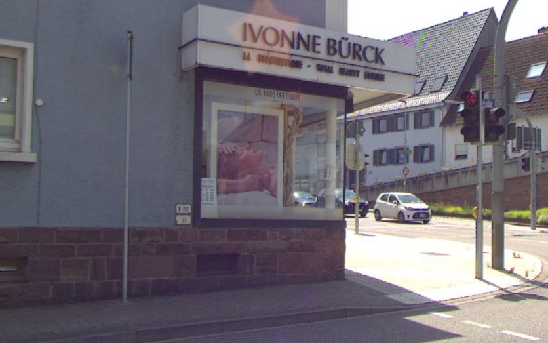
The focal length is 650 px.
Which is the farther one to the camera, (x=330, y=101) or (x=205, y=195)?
(x=330, y=101)

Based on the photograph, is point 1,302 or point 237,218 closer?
point 1,302

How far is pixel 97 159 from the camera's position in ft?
29.1

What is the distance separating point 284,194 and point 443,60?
47.7m

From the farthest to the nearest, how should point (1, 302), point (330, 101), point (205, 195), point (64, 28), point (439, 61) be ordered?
point (439, 61) → point (330, 101) → point (205, 195) → point (64, 28) → point (1, 302)

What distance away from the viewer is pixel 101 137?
8.90 m

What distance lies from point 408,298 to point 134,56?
5.10 m

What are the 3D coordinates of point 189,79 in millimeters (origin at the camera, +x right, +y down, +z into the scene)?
(-1240, -1286, 9562)

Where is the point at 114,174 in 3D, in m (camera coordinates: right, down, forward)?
(-2.18, 0.05, 8.96)

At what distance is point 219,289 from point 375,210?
25775mm

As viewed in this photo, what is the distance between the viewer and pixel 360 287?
375 inches

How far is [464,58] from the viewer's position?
5411 centimetres

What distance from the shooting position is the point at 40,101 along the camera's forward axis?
852 cm

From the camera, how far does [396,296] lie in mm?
8915

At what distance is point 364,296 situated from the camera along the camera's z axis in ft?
29.0

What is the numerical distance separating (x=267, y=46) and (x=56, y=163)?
3327 millimetres

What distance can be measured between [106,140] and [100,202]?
0.83 metres

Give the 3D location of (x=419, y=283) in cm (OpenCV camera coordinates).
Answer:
(231, 170, 1007)

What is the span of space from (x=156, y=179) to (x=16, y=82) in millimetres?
2186

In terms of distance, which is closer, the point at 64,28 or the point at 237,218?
the point at 64,28

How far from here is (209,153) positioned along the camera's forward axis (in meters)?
10.3

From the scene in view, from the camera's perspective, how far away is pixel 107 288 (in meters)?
8.79

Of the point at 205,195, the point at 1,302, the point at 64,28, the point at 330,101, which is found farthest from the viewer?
the point at 330,101
